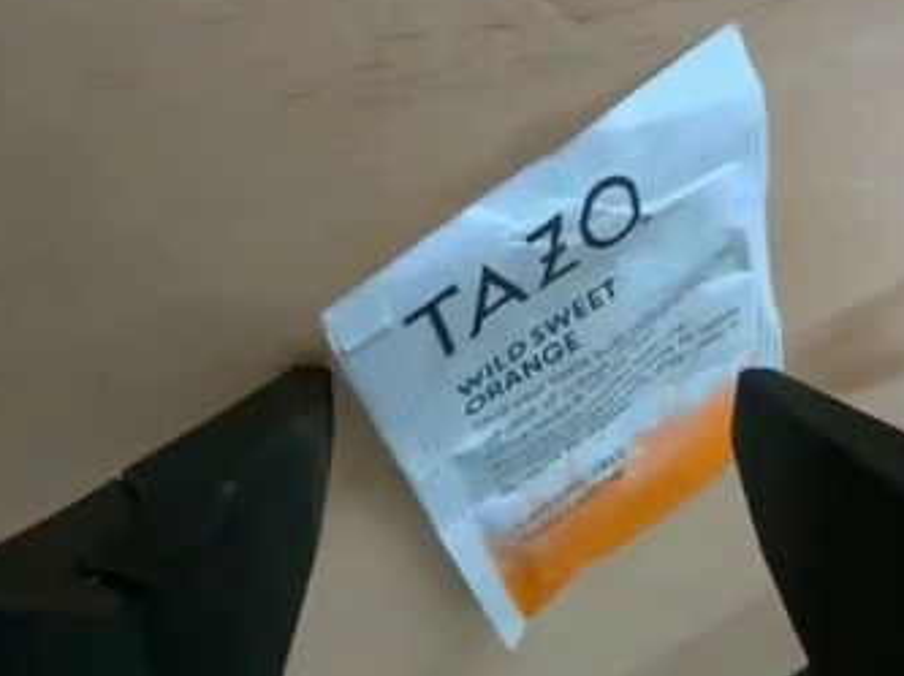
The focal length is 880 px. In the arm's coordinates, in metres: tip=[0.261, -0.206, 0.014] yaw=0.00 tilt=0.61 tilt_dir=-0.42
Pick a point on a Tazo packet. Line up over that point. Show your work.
Tazo packet: at (544, 346)
Where the gripper would land: (495, 361)
Offset right in the image ≈ 0.008 m
Offset up in the image ≈ -0.001 m
Image right, in the arm's axes = (cos(yaw), sin(yaw)) = (cos(0.00), sin(0.00)) = (1.000, 0.000)
Image up, in the arm's axes = (-sin(yaw), cos(yaw)) = (0.000, 1.000)
Move = offset right · image right + offset up · image up = 0.008 · (1.000, 0.000) + (-0.001) · (0.000, 1.000) = (0.008, -0.001) m
Target = tip + move = (0.261, -0.206) + (0.008, -0.001) = (0.269, -0.207) m
Length of the move = √(0.008² + (-0.001)²) = 0.008 m
Lined up already (within 0.02 m)? 0.008 < 0.02, so yes
